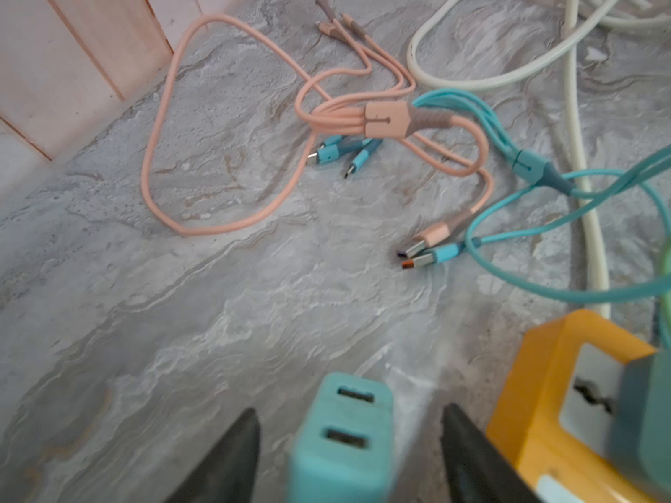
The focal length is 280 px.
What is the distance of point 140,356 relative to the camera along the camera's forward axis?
0.133 m

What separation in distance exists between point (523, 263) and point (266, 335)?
141 mm

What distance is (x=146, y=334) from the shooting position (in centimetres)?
13.7

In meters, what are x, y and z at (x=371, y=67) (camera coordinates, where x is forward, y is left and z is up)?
(0.224, -0.029, 0.136)

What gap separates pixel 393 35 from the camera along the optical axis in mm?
247

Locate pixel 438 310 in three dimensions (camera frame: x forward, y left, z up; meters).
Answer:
(0.139, -0.052, -0.028)

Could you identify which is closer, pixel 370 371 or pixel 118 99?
pixel 370 371

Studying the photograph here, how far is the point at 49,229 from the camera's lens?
0.164 metres

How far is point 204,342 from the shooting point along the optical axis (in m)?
0.135

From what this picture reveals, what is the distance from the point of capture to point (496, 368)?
0.126 meters

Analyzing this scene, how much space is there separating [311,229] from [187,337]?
3.11 inches

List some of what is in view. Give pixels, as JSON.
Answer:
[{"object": "pink cable", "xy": [165, 152]}, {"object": "blue cable", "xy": [566, 218]}, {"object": "small teal charger", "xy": [343, 440]}]

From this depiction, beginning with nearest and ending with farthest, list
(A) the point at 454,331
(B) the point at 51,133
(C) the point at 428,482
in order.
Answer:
(C) the point at 428,482
(A) the point at 454,331
(B) the point at 51,133

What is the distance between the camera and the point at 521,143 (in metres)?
0.189

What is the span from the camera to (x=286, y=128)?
0.645 ft

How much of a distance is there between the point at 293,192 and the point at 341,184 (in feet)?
0.096

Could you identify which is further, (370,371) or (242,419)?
(370,371)

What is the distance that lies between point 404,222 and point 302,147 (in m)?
0.083
